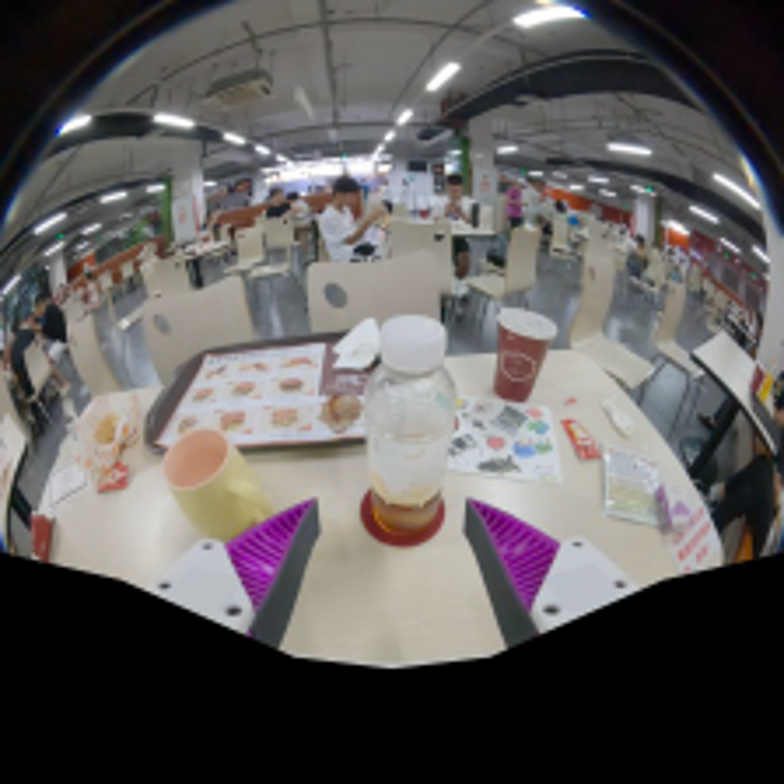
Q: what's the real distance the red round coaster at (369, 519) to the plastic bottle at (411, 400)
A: Approximately 17.3 centimetres.
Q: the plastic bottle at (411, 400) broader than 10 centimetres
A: No.
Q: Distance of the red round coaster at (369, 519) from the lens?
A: Approximately 29.7 centimetres.
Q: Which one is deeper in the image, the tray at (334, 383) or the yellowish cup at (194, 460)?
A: The tray.
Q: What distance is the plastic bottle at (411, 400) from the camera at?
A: Approximately 18.6 centimetres.
